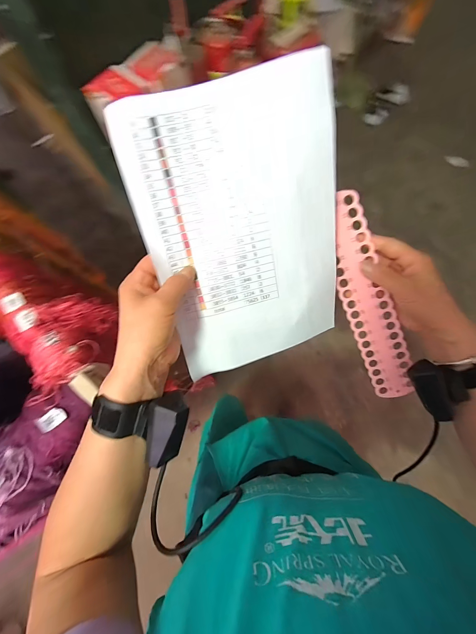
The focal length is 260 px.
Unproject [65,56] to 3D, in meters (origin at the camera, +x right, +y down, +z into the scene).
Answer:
(-0.503, -0.763, 0.765)

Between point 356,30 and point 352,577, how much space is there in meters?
2.68

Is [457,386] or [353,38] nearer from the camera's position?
[457,386]

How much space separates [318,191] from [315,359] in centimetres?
124.1

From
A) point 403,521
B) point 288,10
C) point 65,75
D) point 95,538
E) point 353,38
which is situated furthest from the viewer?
point 353,38

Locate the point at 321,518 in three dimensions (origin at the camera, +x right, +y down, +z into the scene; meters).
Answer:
(0.072, 0.172, 0.230)

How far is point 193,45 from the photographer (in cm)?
91.8

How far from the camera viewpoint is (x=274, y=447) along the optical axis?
0.41 m

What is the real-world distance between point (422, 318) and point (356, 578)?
25.9cm

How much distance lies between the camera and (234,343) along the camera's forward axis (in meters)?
0.33

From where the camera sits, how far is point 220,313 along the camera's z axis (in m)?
0.31

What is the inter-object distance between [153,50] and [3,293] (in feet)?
3.25

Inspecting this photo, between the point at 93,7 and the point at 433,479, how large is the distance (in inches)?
82.63

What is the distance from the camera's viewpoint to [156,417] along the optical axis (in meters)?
0.25

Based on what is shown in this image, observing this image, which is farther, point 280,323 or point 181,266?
point 280,323

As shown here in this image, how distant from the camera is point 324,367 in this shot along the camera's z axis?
1410mm

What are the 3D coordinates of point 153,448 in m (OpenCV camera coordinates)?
(-0.081, 0.125, 0.257)

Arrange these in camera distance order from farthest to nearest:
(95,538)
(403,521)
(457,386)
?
(457,386) > (95,538) > (403,521)

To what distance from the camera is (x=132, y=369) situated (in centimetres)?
25.0

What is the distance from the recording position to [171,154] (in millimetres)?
258

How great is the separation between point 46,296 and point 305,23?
4.752 ft

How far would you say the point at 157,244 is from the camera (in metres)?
0.28

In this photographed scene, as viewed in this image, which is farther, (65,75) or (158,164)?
(65,75)
